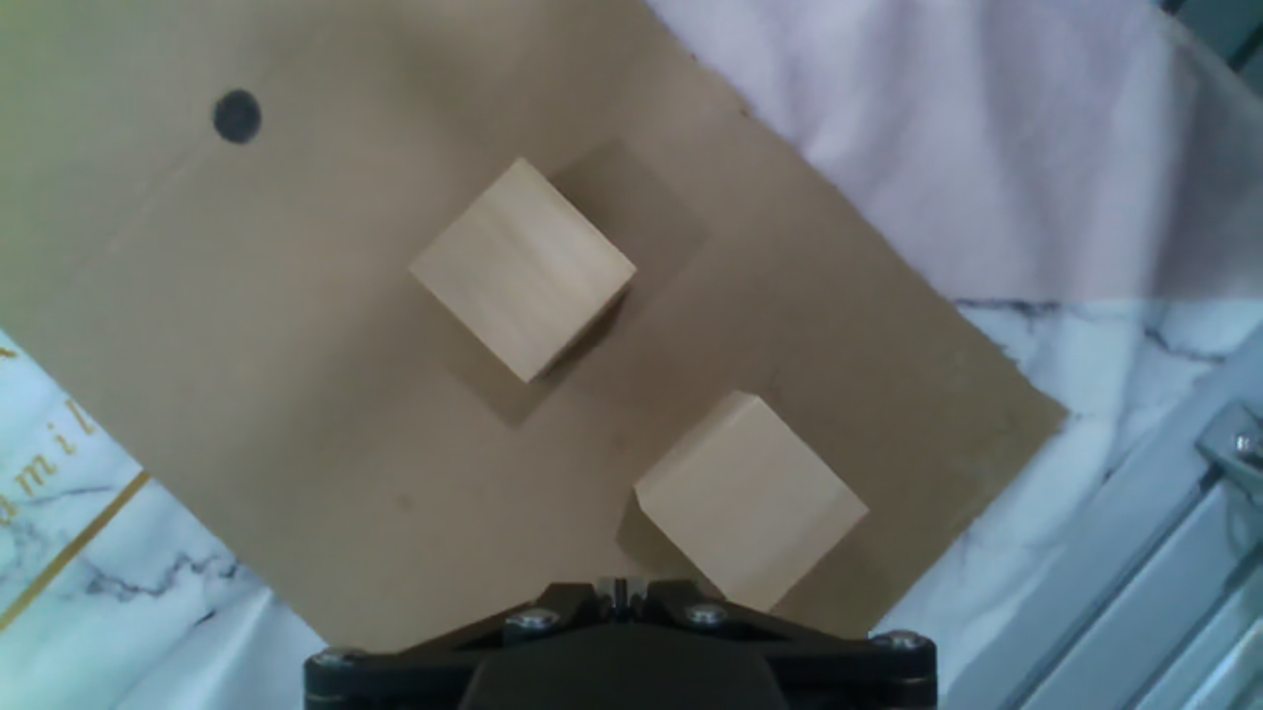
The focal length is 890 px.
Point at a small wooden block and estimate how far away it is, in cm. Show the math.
Location: (523, 269)
Opposite edges: (466, 212), (583, 330)
Apparent size = √((583 - 466)² + (330 - 212)²) = 166 px
Physical size ≈ 6.0 cm
Distance from the camera = focal length × physical size / apparent size = 890 × 6.0 / 166 = 32.2 cm
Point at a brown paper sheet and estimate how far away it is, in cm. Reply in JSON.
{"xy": [409, 482], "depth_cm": 38.1}
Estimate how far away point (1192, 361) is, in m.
0.403
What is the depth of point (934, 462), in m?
0.392
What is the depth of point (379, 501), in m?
0.381
